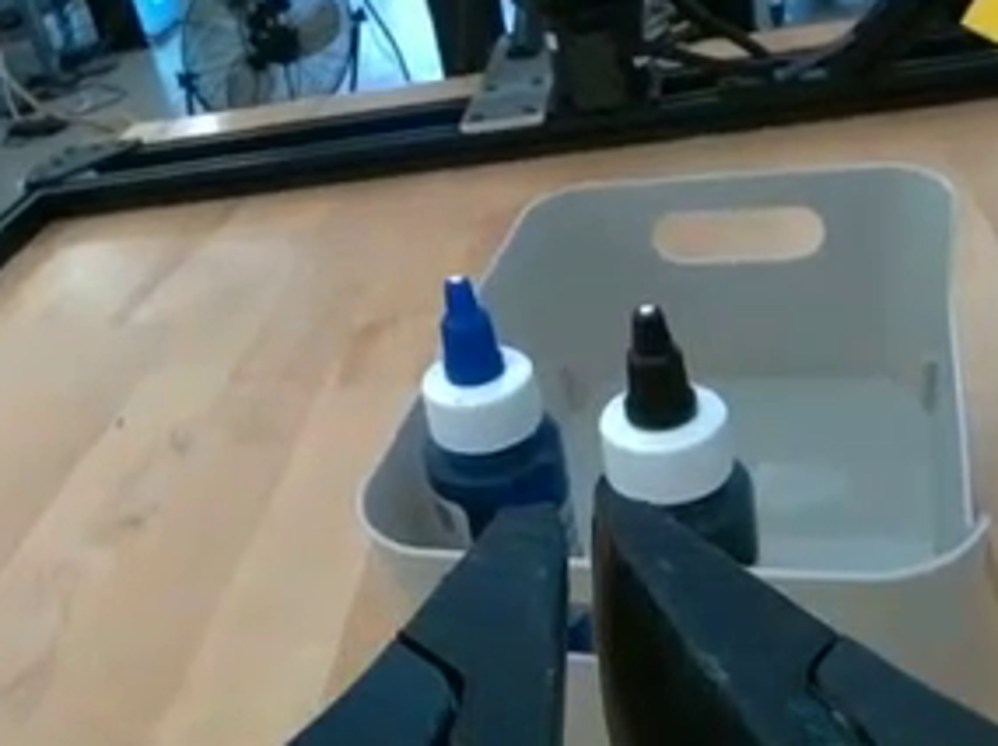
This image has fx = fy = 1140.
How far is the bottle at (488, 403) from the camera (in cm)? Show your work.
Actual size ≈ 2.8 cm
Edges: (427, 419), (539, 391)
Apparent size = sqrt((539 - 427)^2 + (419 - 391)^2) = 115 px
Distance from the camera = focal length * actual size / apparent size = 1140 * 2.8 / 115 = 27.8 cm
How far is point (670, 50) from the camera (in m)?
0.664
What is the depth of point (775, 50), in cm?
73.3
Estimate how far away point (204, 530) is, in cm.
41.6
